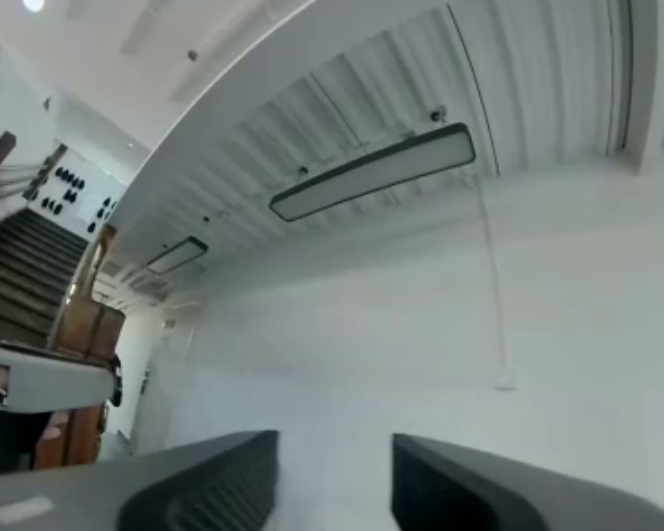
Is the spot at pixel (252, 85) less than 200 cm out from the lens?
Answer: Yes.
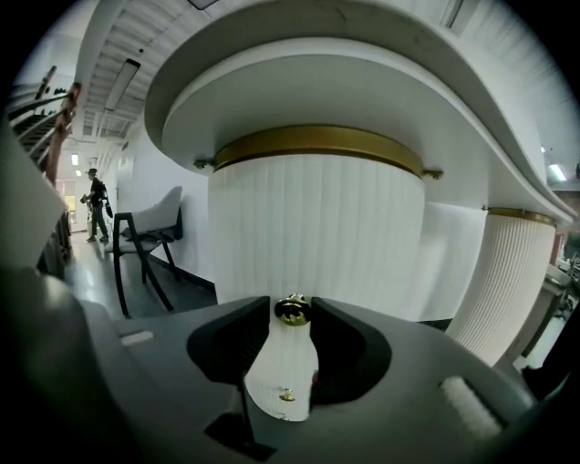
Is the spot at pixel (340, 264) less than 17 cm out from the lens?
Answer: Yes.
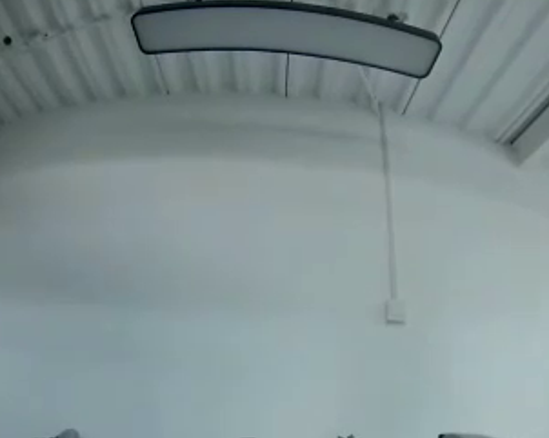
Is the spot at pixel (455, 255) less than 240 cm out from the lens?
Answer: Yes.
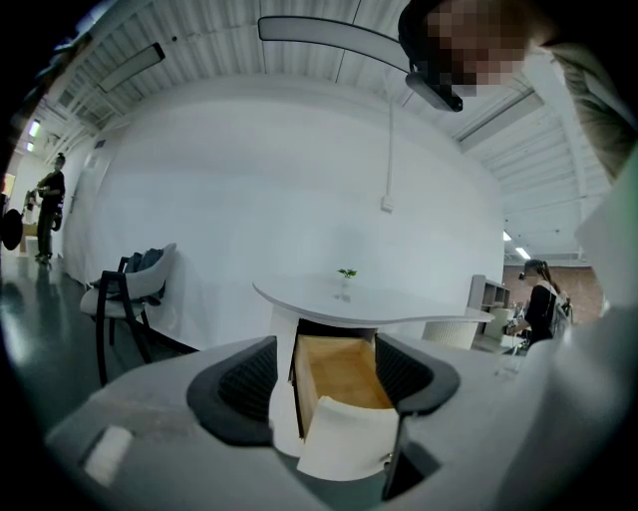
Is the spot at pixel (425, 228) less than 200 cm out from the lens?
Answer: Yes.
